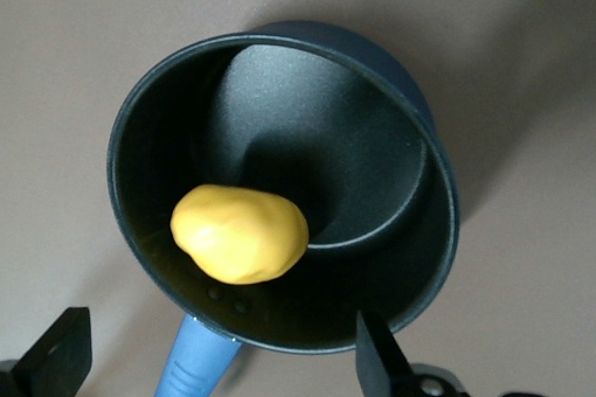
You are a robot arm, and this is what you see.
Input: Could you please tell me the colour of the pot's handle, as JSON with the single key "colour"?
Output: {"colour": "blue"}
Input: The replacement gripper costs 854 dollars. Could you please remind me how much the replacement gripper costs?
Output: The replacement gripper costs 854 dollars.
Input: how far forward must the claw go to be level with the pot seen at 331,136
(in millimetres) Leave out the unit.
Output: 113
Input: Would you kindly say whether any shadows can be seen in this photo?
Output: Yes, there are soft shadows, including one beside the pot.
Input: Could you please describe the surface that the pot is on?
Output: The pot is on a plain, greyish-beige surface.
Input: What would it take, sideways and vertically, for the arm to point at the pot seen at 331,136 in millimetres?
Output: right: 56, up: 58
